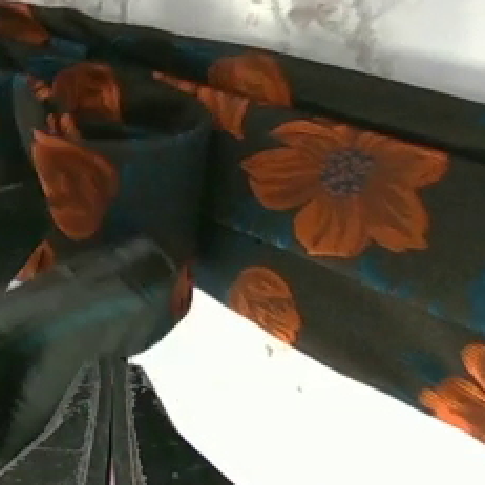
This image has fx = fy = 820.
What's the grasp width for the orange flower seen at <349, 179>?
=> Approx. 0.028 m.
